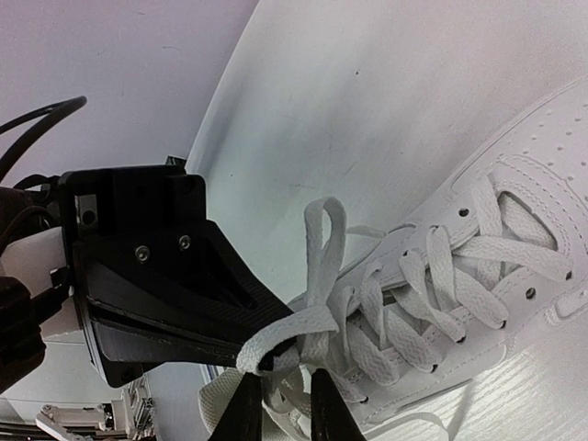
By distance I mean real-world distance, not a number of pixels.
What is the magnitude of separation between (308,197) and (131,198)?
0.610 ft

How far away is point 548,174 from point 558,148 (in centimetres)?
1.2

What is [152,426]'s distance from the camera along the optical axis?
0.68 m

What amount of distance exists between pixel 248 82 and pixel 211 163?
0.480ft

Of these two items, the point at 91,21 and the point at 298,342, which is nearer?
the point at 298,342

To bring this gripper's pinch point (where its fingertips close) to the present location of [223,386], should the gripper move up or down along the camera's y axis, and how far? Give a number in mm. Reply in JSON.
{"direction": "down", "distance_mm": 49}

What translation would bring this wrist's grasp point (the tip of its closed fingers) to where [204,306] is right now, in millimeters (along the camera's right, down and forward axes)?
(-29, -24, 2)

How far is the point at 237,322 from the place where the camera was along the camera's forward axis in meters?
0.09

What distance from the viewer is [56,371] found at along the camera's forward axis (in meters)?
1.32

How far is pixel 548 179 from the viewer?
3.20 inches

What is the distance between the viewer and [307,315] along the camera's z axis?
0.09 meters

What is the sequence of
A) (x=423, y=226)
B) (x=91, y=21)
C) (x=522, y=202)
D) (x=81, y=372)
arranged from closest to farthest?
(x=522, y=202) < (x=423, y=226) < (x=91, y=21) < (x=81, y=372)

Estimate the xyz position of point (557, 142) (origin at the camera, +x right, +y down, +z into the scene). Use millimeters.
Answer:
(97, -28, 83)

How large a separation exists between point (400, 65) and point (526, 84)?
103 millimetres

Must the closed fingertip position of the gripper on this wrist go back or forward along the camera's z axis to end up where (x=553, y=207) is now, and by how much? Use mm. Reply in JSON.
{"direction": "back", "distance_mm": 17}

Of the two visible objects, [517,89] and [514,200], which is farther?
[517,89]

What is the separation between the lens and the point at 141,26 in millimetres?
430

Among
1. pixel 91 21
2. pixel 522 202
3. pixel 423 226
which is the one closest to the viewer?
pixel 522 202

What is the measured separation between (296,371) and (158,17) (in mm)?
561

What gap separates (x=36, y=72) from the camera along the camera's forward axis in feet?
1.31

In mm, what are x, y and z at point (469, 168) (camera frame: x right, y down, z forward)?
(78, -23, 120)

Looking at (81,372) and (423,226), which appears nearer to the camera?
(423,226)

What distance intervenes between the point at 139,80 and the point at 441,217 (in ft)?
1.86

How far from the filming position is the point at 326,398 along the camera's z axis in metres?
0.07

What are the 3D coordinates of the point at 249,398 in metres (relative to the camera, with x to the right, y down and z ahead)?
(-0.010, 0.047, 0.075)

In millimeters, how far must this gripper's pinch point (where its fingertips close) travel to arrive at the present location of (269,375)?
8

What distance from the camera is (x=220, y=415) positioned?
0.16 m
